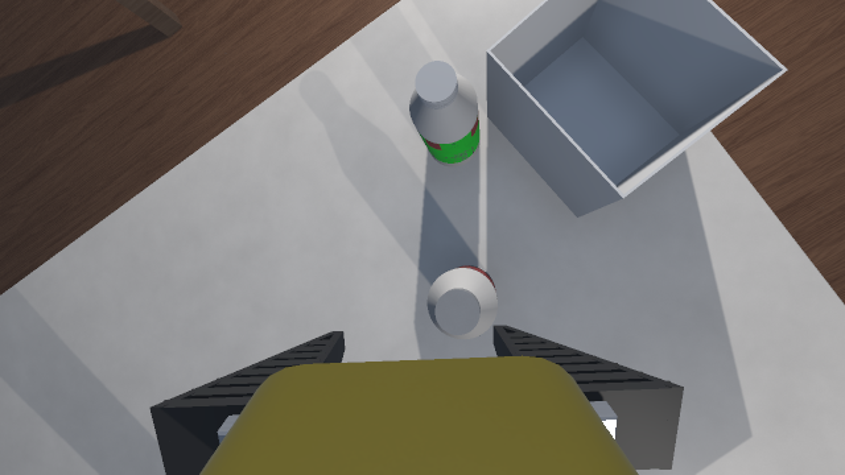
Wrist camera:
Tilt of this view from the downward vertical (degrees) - 11°
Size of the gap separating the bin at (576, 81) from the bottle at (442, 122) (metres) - 0.015 m
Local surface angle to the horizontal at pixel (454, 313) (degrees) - 0°
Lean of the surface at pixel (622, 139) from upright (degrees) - 90°
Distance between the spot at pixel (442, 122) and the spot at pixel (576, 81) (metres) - 0.181 m
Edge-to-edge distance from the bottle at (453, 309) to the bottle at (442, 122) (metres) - 0.106 m
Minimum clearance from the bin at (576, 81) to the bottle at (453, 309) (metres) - 0.105 m
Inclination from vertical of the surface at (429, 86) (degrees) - 90°
